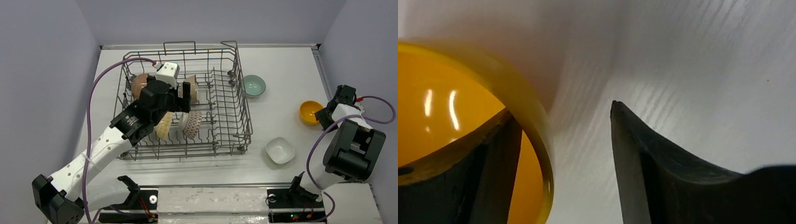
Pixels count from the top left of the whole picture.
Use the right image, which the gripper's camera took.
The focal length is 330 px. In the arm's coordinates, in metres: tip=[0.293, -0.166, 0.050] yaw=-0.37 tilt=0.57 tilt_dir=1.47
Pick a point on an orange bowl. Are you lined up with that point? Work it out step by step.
Orange bowl: at (411, 115)
Going straight down, the gripper lands at: (566, 109)
Gap right in the image ≈ -0.086 m
Gap up in the image ≈ -0.012 m
Image right, in the arm's axes = (cos(yaw), sin(yaw)) = (cos(-0.37), sin(-0.37)) = (0.932, -0.362)
Image up, in the arm's axes = (-sin(yaw), cos(yaw)) = (0.362, 0.932)
Move = gap right · image right + gap up · image up = -0.086 · (0.932, -0.362) + (-0.012) · (0.362, 0.932) = (-0.084, 0.020) m
New position = tip + move = (0.293, -0.166) + (-0.084, 0.020) = (0.209, -0.146) m
Distance to move = √((-0.084)² + 0.020²) = 0.086 m
Lined up (within 0.02 m)? 0.086 ≥ 0.02, so no
